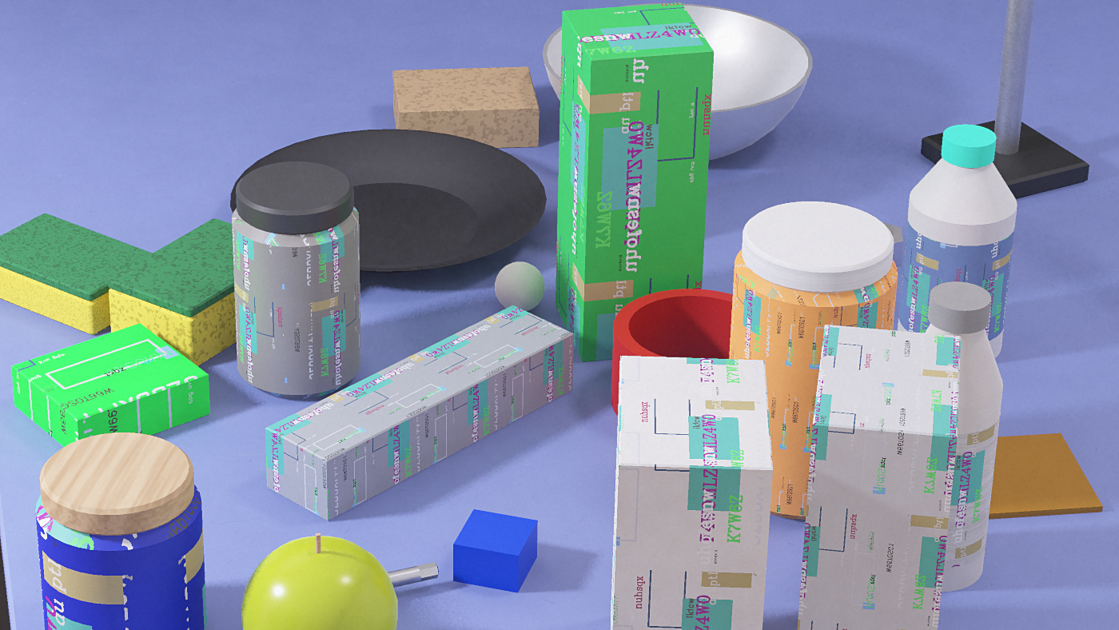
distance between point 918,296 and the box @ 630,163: 0.19 m
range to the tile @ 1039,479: 1.57 m
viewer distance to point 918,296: 1.67 m
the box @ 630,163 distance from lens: 1.62 m
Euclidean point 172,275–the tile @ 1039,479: 0.51 m
